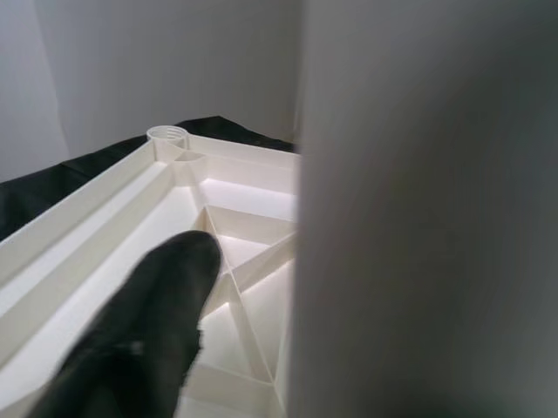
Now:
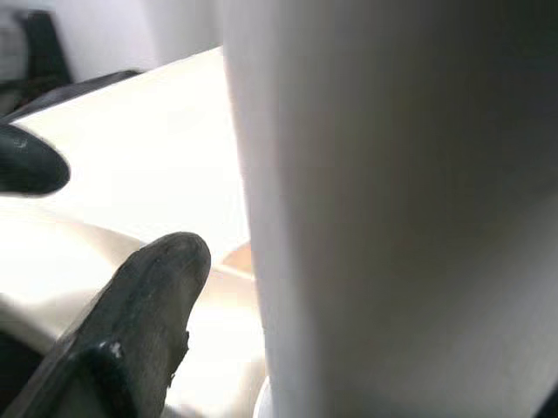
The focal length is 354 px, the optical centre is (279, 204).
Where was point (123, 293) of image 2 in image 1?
on the gripper
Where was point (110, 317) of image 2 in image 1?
on the gripper
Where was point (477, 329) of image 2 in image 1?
out of view
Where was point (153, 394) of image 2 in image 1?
on the gripper
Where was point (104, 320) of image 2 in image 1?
on the gripper
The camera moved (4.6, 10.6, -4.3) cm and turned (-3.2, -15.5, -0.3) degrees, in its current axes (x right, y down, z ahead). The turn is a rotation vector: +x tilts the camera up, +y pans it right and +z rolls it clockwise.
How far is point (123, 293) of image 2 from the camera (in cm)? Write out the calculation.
Match in image 1: it moves with the camera, so can't triangulate
Depth: about 6.7 cm
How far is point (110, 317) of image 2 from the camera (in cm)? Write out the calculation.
Match in image 1: it moves with the camera, so can't triangulate
Depth: about 6.2 cm
